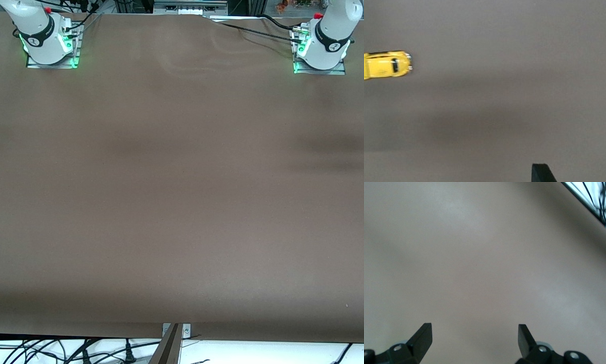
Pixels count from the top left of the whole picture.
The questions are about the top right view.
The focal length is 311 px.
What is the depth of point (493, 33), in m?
0.56
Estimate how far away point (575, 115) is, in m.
0.58
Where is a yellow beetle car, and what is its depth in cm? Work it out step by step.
Pixel: (381, 65)
Endpoints: (380, 53), (382, 77)
Size in pixels = √((382 - 380)² + (77 - 53)²) = 24 px
Actual size ≈ 4.4 cm
Depth = focal length × actual size / size in pixels = 311 × 4.4 / 24 = 57.0 cm
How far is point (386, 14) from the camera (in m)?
0.56
